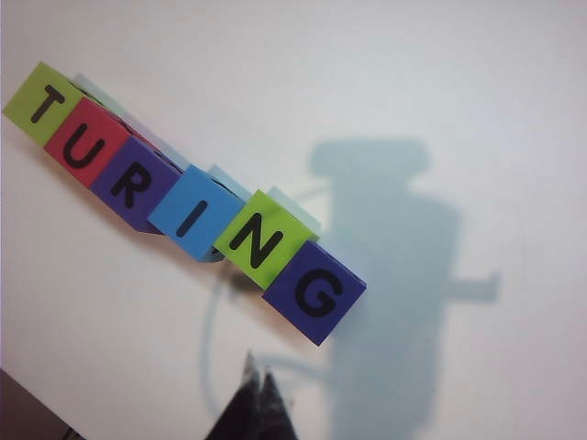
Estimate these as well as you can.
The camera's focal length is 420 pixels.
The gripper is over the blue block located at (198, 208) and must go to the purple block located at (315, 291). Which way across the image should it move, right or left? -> Right
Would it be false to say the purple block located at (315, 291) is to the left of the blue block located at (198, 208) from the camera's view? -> Yes
